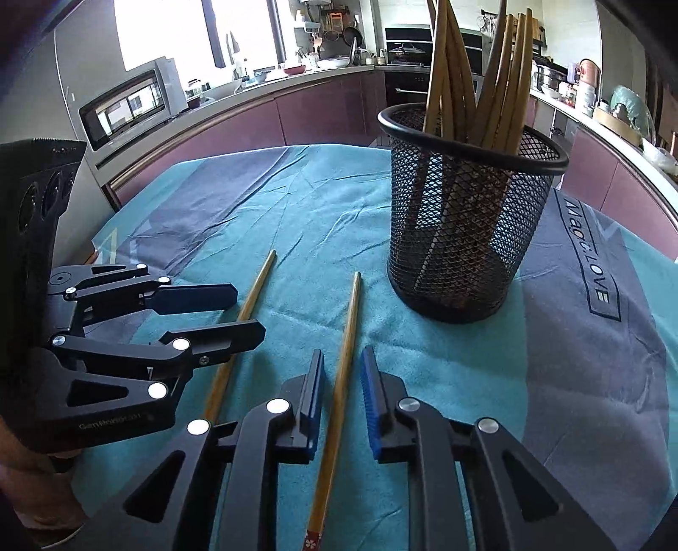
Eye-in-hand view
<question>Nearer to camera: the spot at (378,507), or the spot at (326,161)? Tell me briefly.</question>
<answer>Closer: the spot at (378,507)</answer>
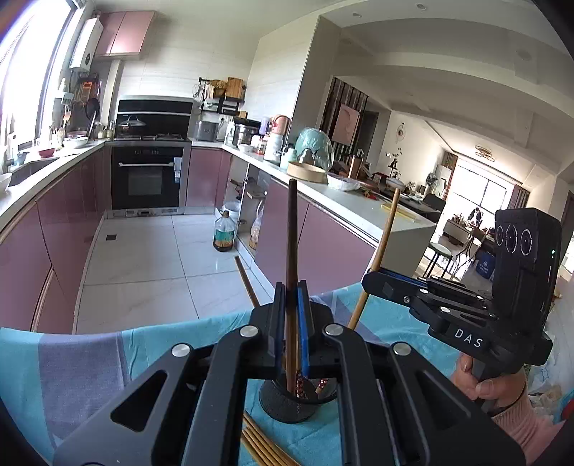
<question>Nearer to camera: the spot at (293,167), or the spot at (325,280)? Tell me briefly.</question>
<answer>Closer: the spot at (325,280)</answer>
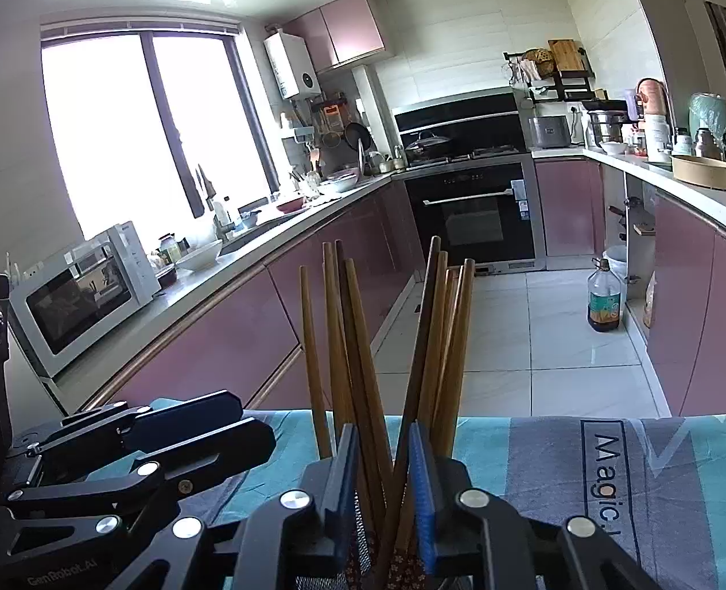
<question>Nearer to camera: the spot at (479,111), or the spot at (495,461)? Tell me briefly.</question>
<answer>Closer: the spot at (495,461)</answer>
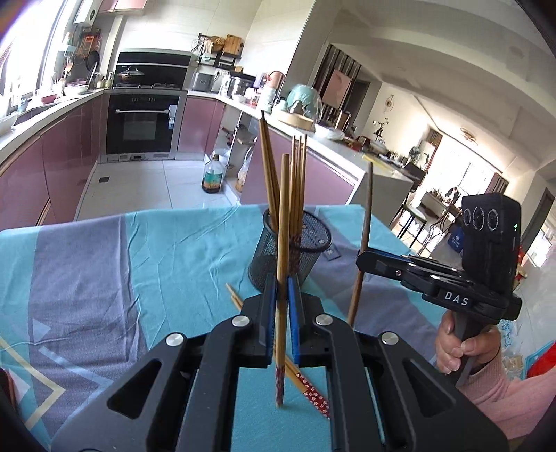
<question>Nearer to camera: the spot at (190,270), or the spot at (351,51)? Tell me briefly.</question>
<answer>Closer: the spot at (190,270)</answer>
